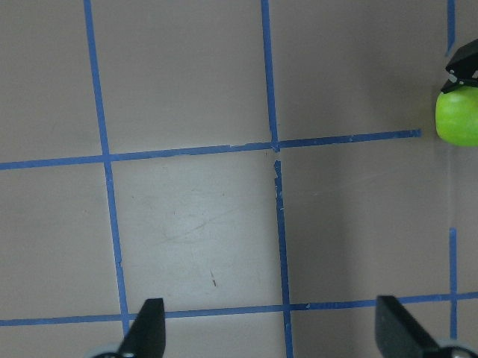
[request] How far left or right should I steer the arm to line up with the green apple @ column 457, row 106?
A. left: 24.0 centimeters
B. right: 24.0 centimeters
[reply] B. right: 24.0 centimeters
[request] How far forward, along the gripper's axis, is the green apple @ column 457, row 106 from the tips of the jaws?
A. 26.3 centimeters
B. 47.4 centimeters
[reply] A. 26.3 centimeters
